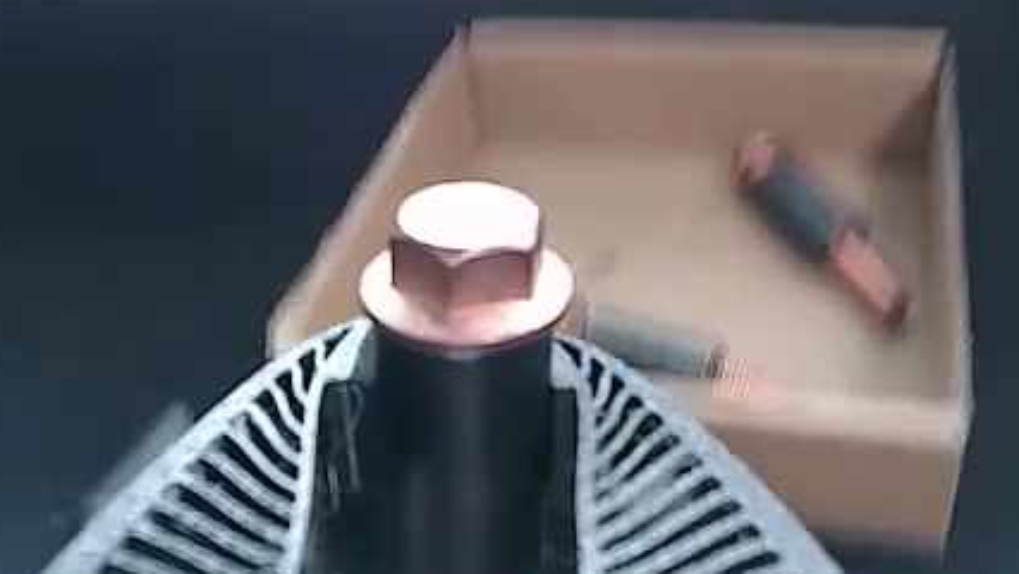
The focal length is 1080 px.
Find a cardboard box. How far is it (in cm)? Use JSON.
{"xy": [859, 438], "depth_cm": 23.3}
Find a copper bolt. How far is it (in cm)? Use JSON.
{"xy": [465, 266], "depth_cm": 10.8}
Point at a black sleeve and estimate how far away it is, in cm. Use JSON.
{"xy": [458, 438], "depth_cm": 11.4}
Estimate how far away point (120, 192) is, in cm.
44.5
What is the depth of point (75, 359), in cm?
36.5
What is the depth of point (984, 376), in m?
0.296
